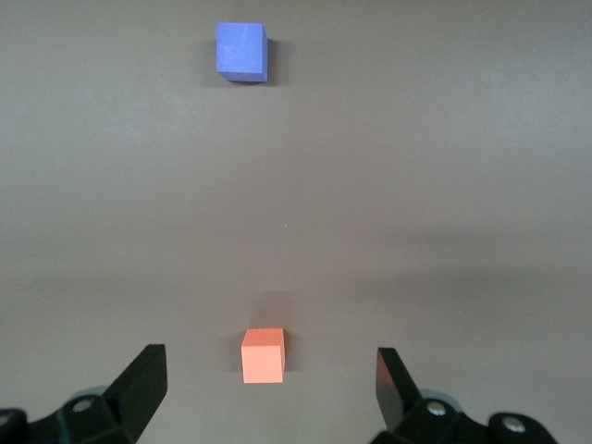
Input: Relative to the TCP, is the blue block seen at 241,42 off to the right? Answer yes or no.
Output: No
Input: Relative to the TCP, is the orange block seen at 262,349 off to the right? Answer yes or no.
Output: No
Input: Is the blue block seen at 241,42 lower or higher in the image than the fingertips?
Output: Higher
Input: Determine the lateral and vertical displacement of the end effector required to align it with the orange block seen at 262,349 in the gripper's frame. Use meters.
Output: Left by 0.041 meters and down by 0.178 meters
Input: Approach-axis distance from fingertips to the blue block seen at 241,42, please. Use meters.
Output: About 0.328 meters
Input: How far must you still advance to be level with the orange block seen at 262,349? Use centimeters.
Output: About 36.9 centimeters
